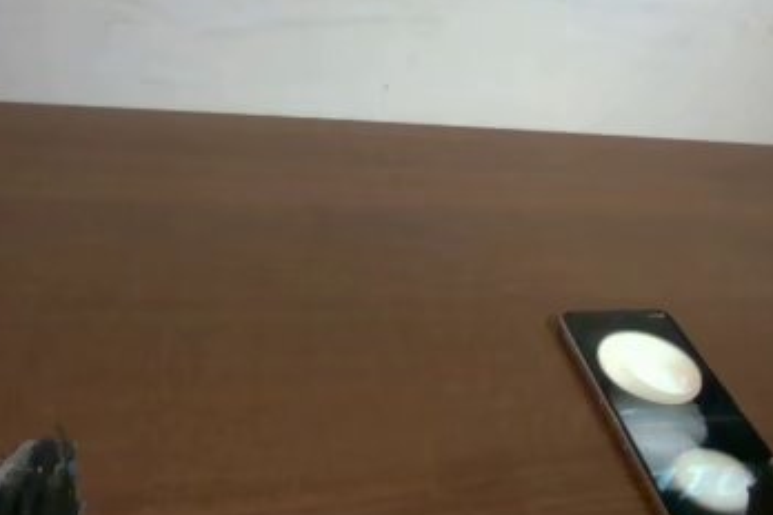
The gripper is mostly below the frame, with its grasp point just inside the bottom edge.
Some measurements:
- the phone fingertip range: 0.287 meters
